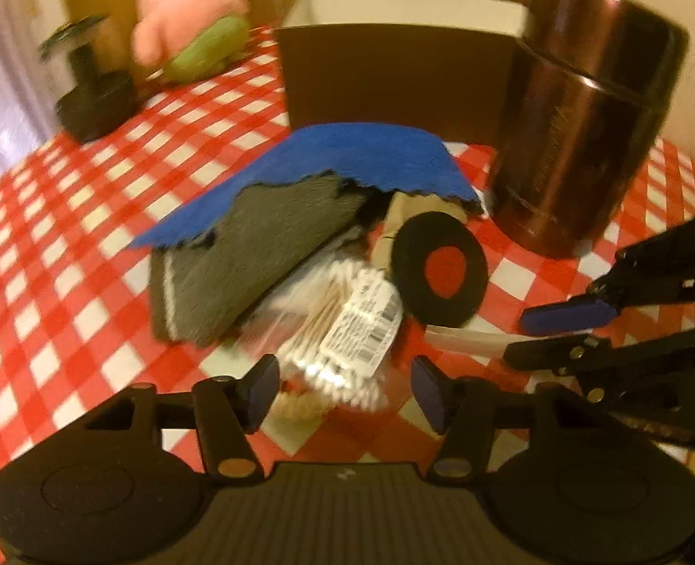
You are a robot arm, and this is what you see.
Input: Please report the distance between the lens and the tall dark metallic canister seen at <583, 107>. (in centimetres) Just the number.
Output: 15.8
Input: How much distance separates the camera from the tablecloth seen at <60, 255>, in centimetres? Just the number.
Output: 26.6
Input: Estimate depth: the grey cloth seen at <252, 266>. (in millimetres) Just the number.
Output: 190
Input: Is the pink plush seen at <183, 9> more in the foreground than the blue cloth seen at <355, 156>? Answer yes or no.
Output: No.
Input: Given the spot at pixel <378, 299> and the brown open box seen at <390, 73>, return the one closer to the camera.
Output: spot at pixel <378, 299>
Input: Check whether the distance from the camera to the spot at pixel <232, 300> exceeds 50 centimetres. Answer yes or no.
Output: No.
